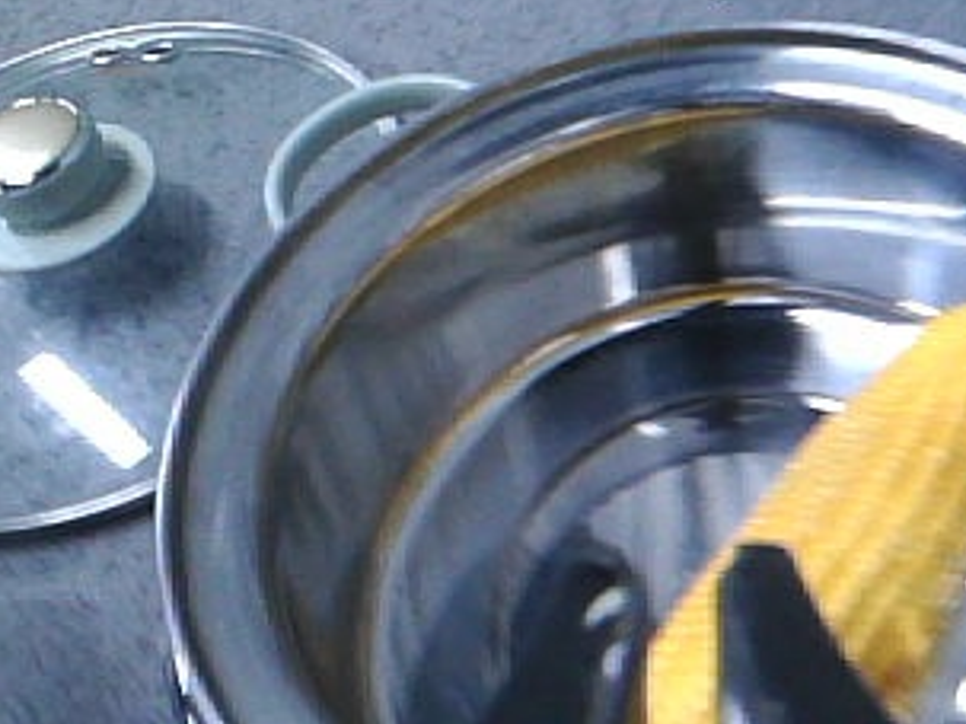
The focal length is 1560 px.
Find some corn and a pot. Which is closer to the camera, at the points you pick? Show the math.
Corn: pixel (894, 492), depth: about 36.2 cm
Pot: pixel (604, 282), depth: about 43.3 cm
Comparison: 36.2 < 43.3
Closer: corn
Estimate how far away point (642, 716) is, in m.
0.092
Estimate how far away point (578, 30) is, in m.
0.623
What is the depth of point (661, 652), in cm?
35.7
